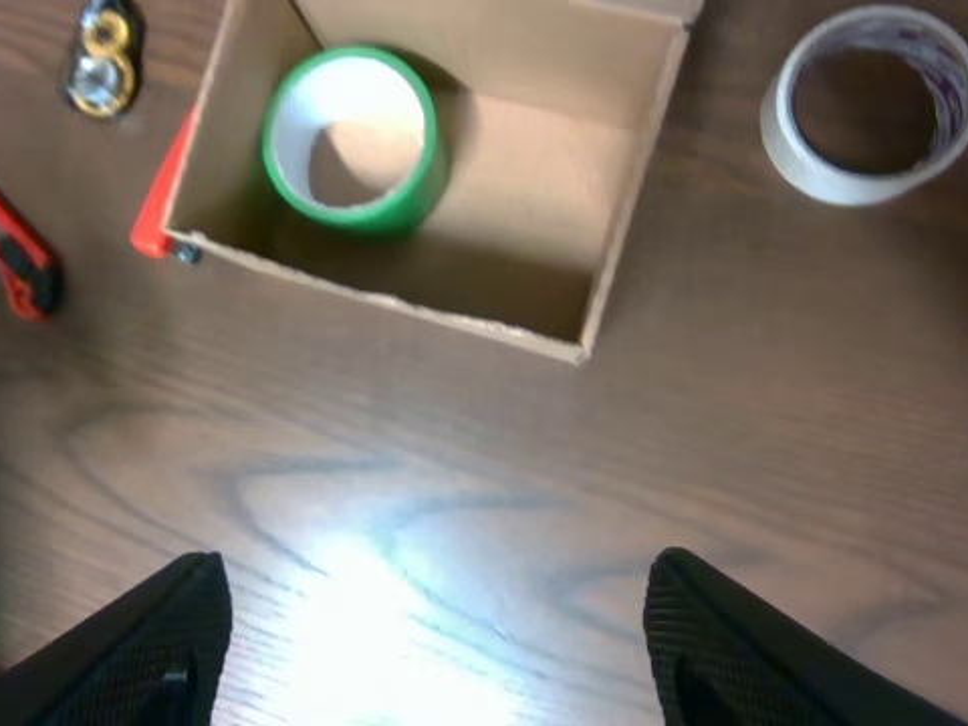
Which side of the white roll at (x=890, y=29) would I tap, right or left as seen in the image, to move it closer to the red box cutter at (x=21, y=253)?
1: right
2: left
1
Tallying items from right to left across the image, does the green tape roll at (x=351, y=87) get tallied before the red box cutter?
1: yes
2: no
1
Always grabbing the rightmost remaining item in view, which of the white roll at (x=890, y=29) or the green tape roll at (x=351, y=87) gets picked second?
1: the white roll
2: the green tape roll
2
